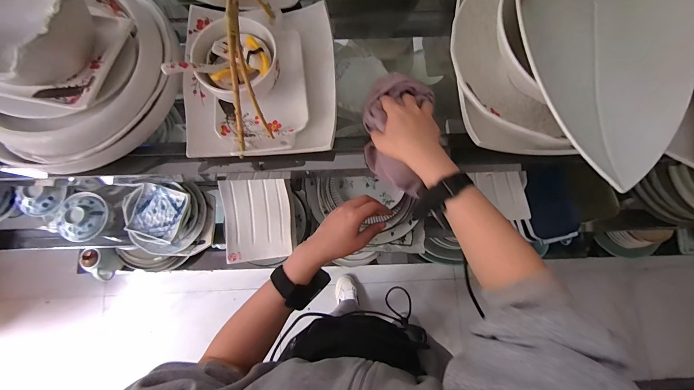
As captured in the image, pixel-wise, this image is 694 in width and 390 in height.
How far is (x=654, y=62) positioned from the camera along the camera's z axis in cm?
35.3

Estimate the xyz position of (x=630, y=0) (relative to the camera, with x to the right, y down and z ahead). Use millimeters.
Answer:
(359, -246, 373)

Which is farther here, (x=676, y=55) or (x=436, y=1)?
(x=436, y=1)

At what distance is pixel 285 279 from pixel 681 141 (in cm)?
64.1

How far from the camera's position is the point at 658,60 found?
35.3cm

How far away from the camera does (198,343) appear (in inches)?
68.47

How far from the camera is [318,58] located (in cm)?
46.5

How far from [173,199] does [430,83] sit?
766 mm

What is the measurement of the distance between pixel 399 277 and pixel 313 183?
2.794 ft

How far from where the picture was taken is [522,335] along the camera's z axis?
0.250 meters

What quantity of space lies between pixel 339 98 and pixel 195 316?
5.305 ft

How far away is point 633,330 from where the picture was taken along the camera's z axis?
138.3 cm

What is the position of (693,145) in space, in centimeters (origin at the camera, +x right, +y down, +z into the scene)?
(52.6, -7.6, 44.7)

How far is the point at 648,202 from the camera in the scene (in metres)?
0.790

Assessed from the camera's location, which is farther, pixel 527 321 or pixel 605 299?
pixel 605 299

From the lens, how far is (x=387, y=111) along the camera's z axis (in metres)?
0.411

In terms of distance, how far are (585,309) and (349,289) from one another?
1319mm

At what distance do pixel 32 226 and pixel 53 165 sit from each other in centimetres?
64.9

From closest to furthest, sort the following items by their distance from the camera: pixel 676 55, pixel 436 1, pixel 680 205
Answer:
1. pixel 676 55
2. pixel 436 1
3. pixel 680 205

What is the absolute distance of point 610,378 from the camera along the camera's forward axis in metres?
0.215

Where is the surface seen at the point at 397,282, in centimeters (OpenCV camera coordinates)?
(23.6, 40.9, 138.3)

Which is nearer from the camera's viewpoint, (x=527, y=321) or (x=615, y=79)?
(x=527, y=321)

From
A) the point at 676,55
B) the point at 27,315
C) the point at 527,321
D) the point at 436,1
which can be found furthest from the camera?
the point at 27,315
